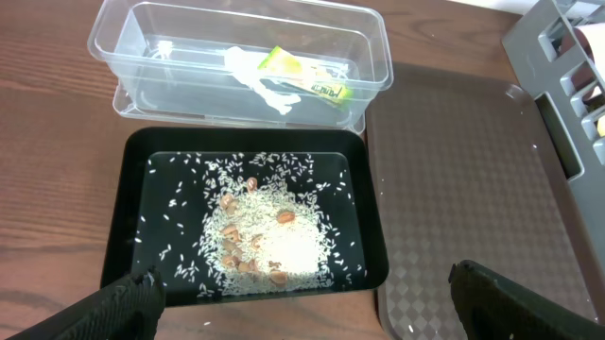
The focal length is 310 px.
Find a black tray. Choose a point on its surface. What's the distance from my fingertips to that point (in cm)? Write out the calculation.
Where the fingertips would meet: at (301, 279), depth ~ 9.5 cm
Black tray: at (154, 143), depth ~ 35.6 cm
Forward = object depth - fingertip depth = 35.6 - 9.5 = 26.1 cm
Right of the fingertips ~ -17.4 cm
Down from the fingertips ~ -6.6 cm
Distance = sqrt(forward**2 + right**2 + down**2) = sqrt(26.1**2 + (-17.4)**2 + (-6.6)**2) = 32.1 cm
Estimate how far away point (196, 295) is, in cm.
30.6
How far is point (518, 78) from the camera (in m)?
0.540
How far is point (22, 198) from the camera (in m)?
0.320
